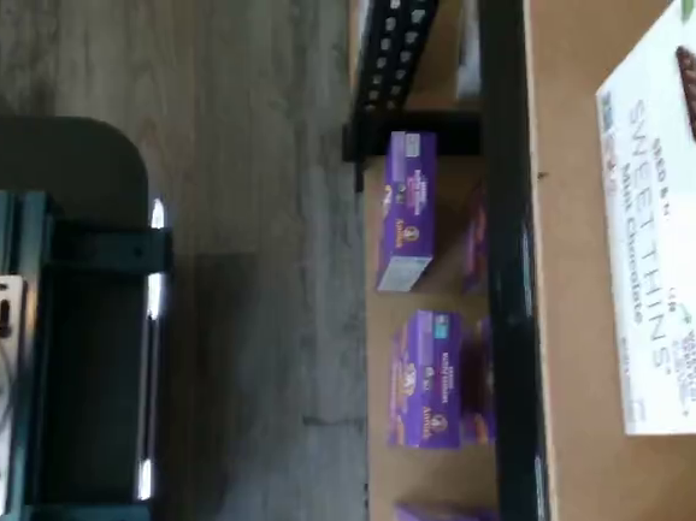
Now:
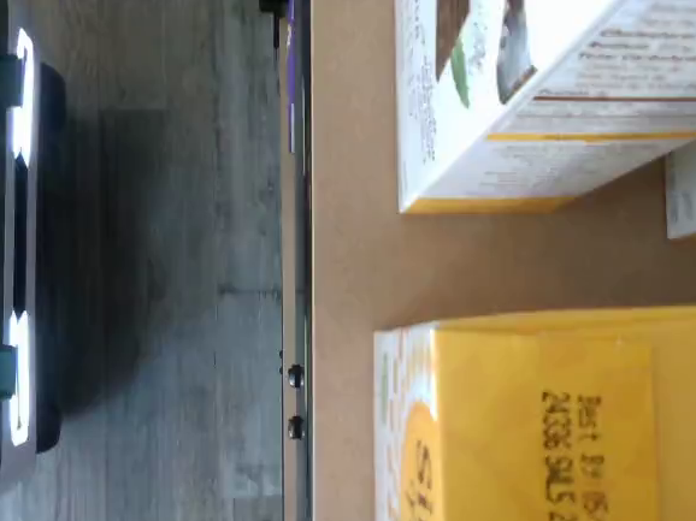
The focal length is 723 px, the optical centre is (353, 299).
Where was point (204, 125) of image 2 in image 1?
[290, 265]
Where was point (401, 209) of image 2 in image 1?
[629, 432]
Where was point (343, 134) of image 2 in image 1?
[573, 366]
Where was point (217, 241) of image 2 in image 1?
[302, 374]
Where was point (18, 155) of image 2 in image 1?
[149, 315]
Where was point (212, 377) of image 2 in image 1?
[297, 510]
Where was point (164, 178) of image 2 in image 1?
[253, 315]
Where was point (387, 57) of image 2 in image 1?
[606, 299]
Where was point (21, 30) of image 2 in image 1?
[156, 201]
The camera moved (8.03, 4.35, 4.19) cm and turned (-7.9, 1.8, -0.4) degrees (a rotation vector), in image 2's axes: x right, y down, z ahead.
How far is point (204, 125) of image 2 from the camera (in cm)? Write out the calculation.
In image 1: (290, 265)
Lens distortion: small
With the camera's turn undone = (290, 265) rotated by (7.9, -1.8, 0.4) degrees = (266, 163)
Disparity in x = 266 − 204 = 62 px
Pixels from centre = 266 − 353 = -87 px
Depth = (focal length × move right − pixels from centre × move ahead) / disparity = (723 × 8.03 − (-87) × 4.19) / 62 = (5805.69 − (-364.53)) / 62 = 6170.22 / 62 = 99.5 cm
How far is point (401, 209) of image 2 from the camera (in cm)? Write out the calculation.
In image 1: (629, 432)
Lens distortion: small
With the camera's turn undone = (629, 432) rotated by (7.9, -1.8, 0.4) degrees = (599, 332)
Disparity in x = 599 − 401 = 198 px
Pixels from centre = 599 − 353 = 246 px
Depth = (focal length × move right − pixels from centre × move ahead) / disparity = (723 × 8.03 − 246 × 4.19) / 198 = (5805.69 − 1030.74) / 198 = 4774.95 / 198 = 24.1 cm
